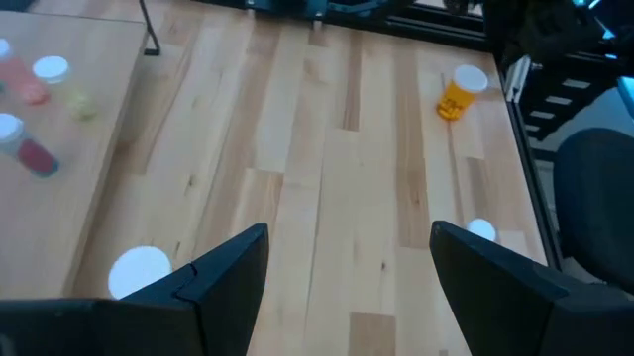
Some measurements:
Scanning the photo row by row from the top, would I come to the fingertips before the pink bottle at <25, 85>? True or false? false
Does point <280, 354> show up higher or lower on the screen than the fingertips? lower
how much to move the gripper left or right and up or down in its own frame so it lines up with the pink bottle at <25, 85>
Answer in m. 0.304 to the left, 0.037 up
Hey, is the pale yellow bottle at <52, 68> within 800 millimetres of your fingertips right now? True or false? true
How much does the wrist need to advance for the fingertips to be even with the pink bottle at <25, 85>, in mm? 232
